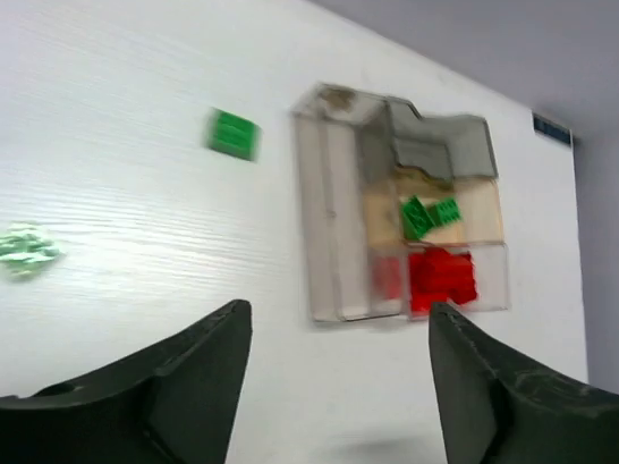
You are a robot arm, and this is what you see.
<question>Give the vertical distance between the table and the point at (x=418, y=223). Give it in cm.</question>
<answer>2.4 cm</answer>
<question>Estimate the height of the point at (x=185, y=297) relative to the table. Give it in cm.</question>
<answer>0.0 cm</answer>
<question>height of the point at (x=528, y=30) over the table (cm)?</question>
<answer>10.7 cm</answer>
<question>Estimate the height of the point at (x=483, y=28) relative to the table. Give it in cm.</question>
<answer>7.8 cm</answer>
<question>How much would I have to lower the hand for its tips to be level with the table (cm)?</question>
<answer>27.9 cm</answer>
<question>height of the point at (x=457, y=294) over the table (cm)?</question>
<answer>2.6 cm</answer>
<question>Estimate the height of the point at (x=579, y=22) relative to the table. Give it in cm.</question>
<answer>15.1 cm</answer>
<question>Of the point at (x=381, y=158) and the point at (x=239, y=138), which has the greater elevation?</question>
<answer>The point at (x=381, y=158)</answer>
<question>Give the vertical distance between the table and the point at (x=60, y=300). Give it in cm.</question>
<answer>0.0 cm</answer>
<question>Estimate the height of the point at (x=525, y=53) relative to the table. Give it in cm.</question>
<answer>7.7 cm</answer>
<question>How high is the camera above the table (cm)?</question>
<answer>40.7 cm</answer>
